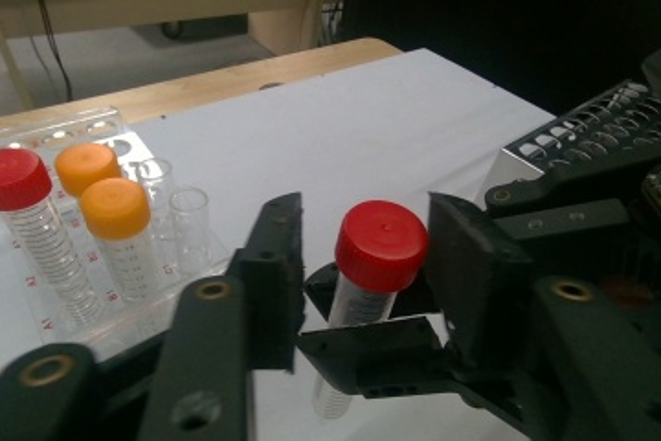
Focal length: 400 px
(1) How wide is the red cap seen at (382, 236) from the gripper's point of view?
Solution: approximately 0.02 metres
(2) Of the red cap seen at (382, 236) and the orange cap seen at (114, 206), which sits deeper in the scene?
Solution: the orange cap
